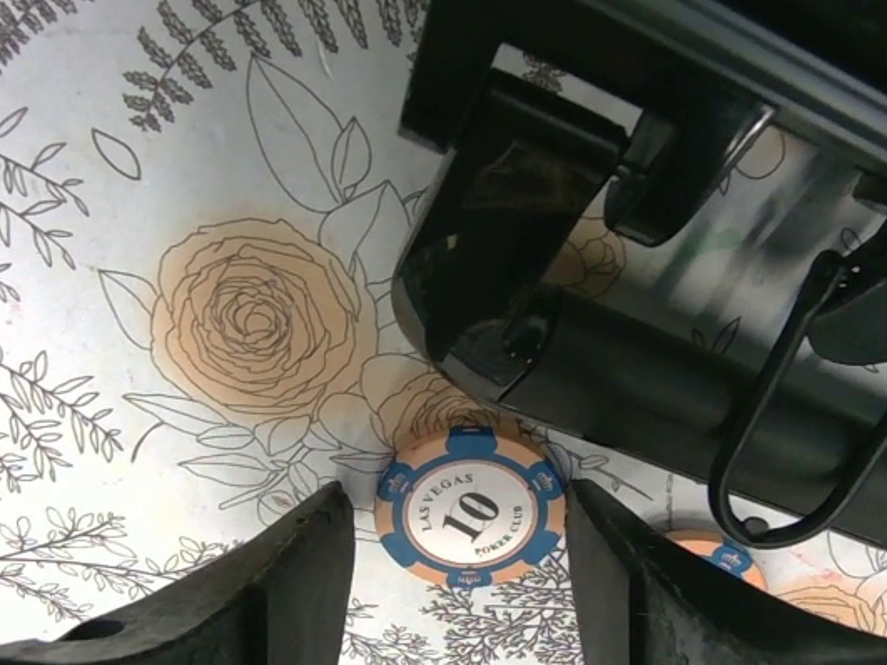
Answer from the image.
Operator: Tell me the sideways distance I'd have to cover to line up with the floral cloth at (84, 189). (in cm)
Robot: Left 6.2 cm
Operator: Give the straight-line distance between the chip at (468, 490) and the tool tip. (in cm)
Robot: Roughly 0.4 cm
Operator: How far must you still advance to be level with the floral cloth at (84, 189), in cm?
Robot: Roughly 2.2 cm
